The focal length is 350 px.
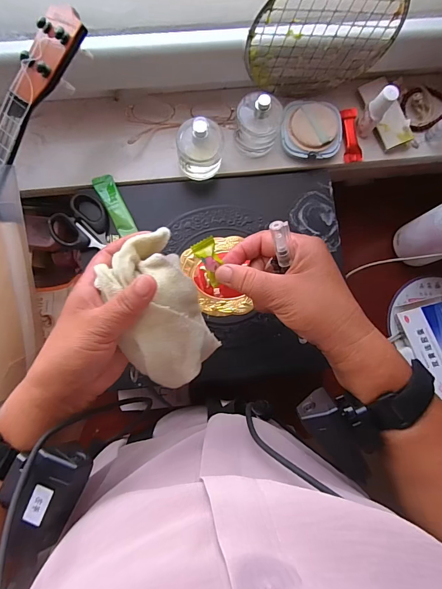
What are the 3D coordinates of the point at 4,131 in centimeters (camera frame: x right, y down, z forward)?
(-20.9, -15.8, 33.2)

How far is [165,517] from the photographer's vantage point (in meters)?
0.202

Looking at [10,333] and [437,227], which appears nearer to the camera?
[10,333]

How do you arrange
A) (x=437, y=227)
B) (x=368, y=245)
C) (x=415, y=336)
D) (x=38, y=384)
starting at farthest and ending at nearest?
1. (x=368, y=245)
2. (x=415, y=336)
3. (x=437, y=227)
4. (x=38, y=384)

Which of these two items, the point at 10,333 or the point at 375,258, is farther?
the point at 375,258

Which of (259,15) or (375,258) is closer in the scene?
(259,15)

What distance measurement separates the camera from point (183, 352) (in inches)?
11.43

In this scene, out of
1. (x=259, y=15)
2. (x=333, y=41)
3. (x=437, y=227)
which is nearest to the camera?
(x=259, y=15)

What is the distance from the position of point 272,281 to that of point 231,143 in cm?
23.8

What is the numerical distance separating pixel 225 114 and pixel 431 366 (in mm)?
439

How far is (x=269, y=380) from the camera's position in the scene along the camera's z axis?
0.404 m

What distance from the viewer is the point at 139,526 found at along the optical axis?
7.99 inches

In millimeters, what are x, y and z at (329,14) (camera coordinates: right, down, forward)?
(105, -271, 342)

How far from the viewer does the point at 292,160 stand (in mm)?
435

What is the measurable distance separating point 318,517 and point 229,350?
0.787 feet

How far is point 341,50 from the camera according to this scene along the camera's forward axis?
15.21 inches

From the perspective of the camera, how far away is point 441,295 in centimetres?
54.7

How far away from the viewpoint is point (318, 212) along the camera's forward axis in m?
0.434

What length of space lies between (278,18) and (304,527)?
1.358ft

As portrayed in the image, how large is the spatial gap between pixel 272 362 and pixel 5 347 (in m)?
0.286

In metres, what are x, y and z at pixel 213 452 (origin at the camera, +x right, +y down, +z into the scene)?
(-0.006, 0.127, 0.281)

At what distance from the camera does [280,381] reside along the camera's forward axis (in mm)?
401

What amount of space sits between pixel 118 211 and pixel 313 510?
350mm
